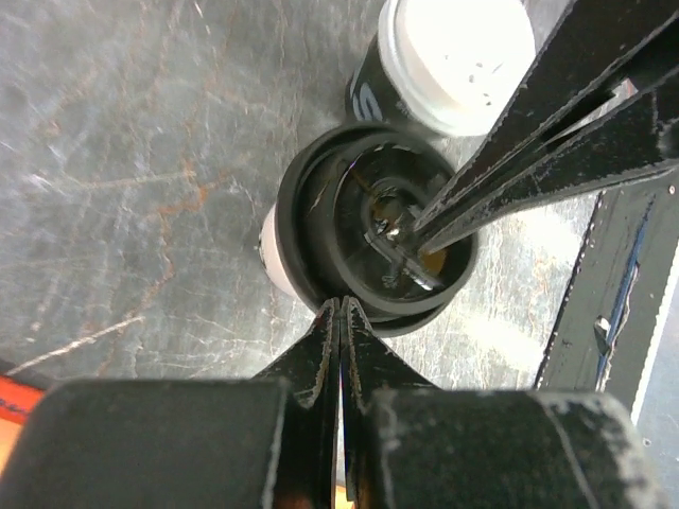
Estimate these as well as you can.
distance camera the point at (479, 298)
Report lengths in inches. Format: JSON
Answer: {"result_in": 13}
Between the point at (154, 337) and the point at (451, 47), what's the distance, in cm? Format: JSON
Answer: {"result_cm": 22}
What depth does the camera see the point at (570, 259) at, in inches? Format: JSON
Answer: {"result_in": 14}
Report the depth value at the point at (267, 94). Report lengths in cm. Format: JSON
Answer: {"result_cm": 27}
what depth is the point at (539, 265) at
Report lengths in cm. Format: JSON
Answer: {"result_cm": 35}
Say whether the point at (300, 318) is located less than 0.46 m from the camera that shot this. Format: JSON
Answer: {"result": true}
